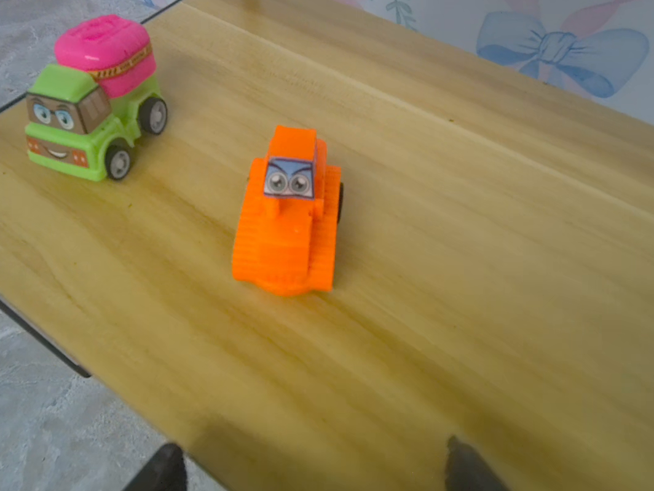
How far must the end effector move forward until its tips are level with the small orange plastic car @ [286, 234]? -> The small orange plastic car @ [286, 234]: 37 mm.
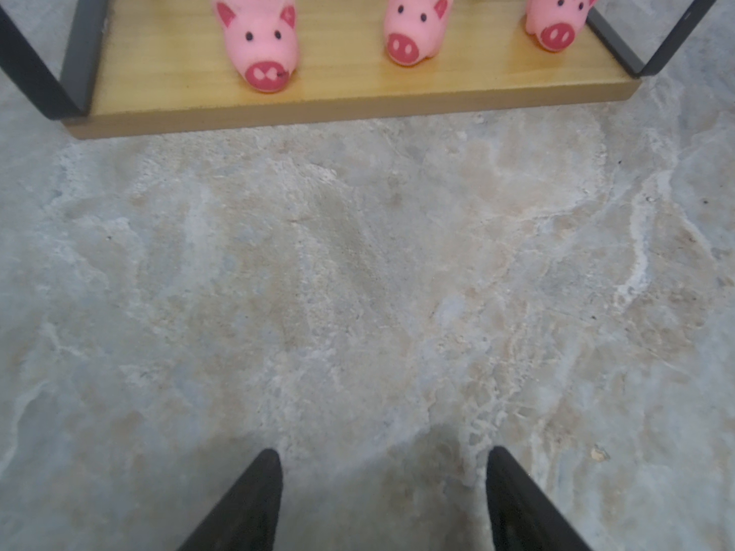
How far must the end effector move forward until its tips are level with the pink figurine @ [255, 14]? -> The pink figurine @ [255, 14]: 104 mm.
